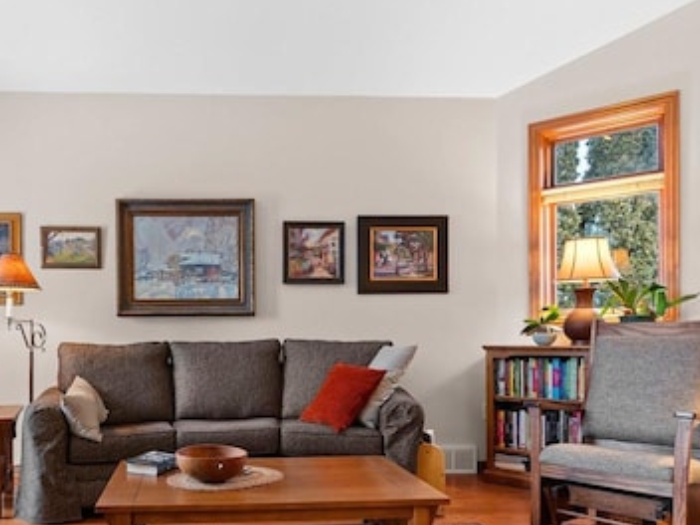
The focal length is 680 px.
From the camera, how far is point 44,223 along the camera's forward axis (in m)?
4.33

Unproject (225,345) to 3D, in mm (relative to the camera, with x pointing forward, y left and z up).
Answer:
(4201, 782, -518)

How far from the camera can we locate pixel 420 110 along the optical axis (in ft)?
16.2

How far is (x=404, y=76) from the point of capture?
470cm

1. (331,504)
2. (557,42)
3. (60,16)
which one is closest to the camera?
(331,504)

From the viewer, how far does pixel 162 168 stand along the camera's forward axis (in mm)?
4546

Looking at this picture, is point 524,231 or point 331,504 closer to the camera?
point 331,504

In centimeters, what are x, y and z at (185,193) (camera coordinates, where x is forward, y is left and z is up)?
(457, 112, 47)

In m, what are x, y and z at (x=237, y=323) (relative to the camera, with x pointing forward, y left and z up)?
(4.59, 0.77, -0.41)

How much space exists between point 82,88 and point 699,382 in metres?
3.88

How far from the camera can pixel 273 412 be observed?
4.07m

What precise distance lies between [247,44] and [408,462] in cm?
263

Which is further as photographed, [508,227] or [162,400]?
[508,227]

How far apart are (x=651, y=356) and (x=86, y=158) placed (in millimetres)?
3493

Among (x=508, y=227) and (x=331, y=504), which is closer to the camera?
(x=331, y=504)

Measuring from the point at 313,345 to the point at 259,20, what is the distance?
6.46 ft

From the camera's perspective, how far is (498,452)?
4472mm

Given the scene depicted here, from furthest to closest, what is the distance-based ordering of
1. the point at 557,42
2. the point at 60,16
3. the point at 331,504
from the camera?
the point at 557,42 > the point at 60,16 > the point at 331,504

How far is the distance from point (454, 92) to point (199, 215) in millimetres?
1935

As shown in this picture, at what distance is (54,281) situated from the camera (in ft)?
14.2

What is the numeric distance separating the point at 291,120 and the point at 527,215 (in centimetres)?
171

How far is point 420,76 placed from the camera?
4721mm

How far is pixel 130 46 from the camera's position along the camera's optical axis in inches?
162
